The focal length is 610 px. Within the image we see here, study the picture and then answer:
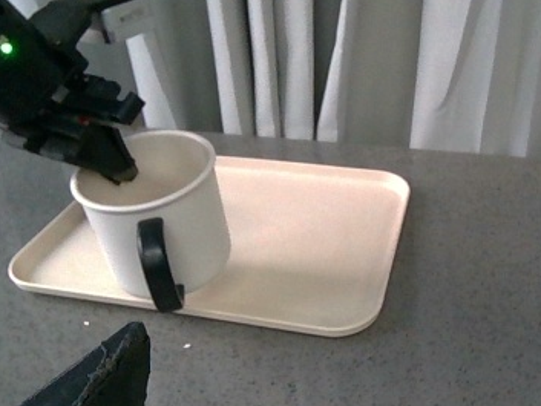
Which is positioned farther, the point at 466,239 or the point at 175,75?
the point at 175,75

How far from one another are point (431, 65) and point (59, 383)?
0.56 meters

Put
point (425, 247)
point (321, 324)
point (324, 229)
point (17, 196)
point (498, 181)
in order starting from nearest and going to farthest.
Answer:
point (321, 324)
point (425, 247)
point (324, 229)
point (498, 181)
point (17, 196)

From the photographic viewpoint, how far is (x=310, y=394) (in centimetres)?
39.1

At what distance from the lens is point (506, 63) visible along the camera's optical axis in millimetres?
568

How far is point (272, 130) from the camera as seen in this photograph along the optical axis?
71.1 centimetres

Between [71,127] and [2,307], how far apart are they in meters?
0.19

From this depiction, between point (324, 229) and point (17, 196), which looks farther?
point (17, 196)

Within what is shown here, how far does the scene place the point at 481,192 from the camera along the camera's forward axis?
578 millimetres

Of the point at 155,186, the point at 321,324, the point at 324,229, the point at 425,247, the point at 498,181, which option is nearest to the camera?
the point at 321,324

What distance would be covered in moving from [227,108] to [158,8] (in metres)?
0.13

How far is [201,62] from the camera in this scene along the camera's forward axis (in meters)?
0.72

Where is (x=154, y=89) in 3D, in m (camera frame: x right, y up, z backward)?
(-0.132, 0.131, -0.730)

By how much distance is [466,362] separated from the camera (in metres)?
0.40

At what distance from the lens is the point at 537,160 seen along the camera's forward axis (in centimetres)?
62.5

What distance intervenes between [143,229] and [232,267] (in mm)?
121

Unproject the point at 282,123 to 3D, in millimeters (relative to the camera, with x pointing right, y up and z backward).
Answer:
(15, 92, -706)

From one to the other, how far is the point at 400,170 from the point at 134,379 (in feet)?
1.84

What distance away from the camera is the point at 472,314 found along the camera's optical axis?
435mm

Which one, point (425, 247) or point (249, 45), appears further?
point (249, 45)

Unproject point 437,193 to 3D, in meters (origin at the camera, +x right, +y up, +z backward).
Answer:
(0.164, 0.009, -0.585)

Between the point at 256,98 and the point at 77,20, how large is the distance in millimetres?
326

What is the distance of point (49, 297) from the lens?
1.646 ft
